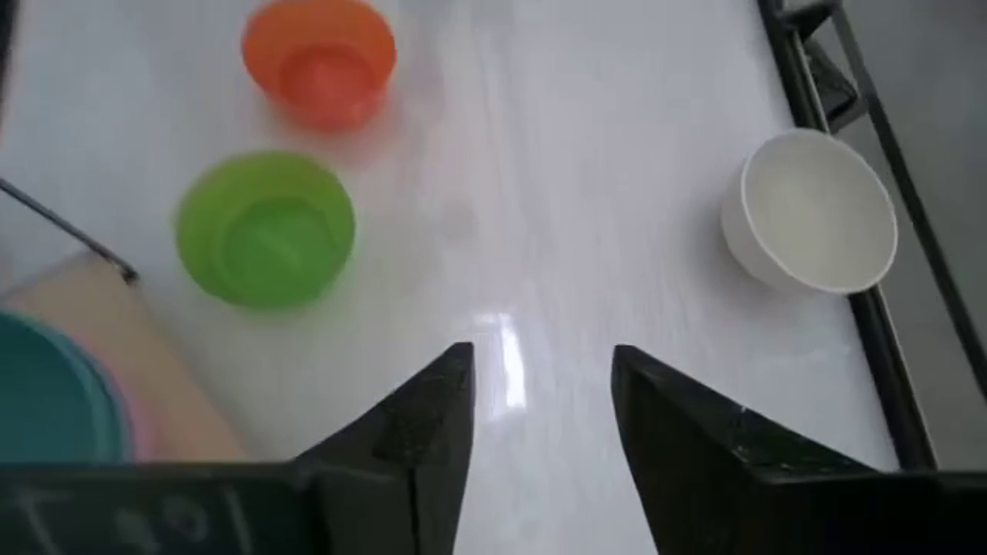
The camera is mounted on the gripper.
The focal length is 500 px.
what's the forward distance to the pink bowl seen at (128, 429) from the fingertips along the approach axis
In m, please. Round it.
0.09 m
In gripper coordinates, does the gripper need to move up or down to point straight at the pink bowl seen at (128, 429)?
Down
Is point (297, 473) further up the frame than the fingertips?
No
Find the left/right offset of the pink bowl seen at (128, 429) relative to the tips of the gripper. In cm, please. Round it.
Left by 18 cm
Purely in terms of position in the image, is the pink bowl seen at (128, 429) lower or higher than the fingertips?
Lower
